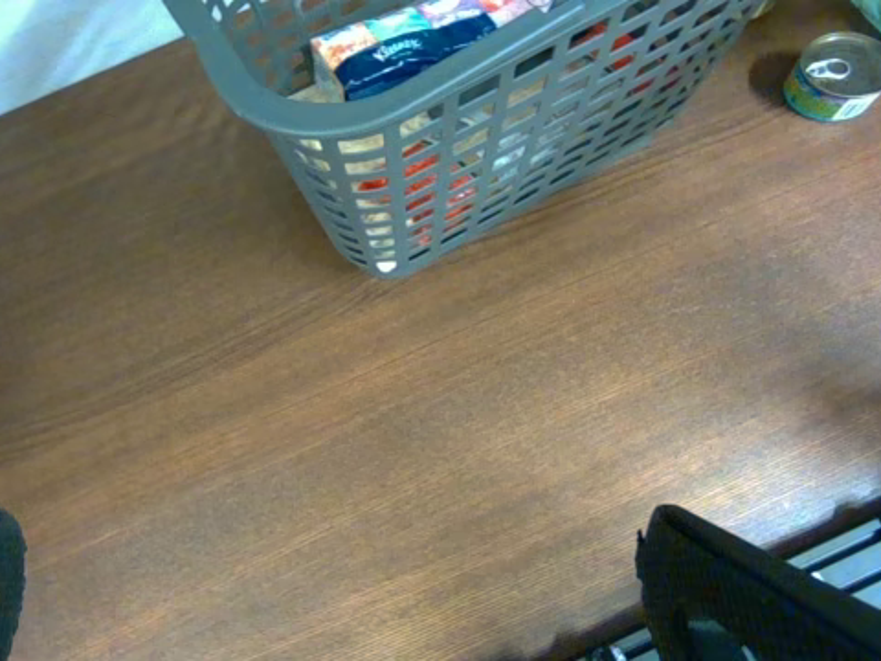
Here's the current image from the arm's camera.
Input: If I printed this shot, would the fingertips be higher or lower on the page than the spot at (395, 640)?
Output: higher
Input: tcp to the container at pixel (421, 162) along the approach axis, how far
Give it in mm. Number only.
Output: 308
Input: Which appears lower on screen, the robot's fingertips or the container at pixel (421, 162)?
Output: the robot's fingertips
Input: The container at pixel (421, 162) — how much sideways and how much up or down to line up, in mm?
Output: right by 43 / up by 3
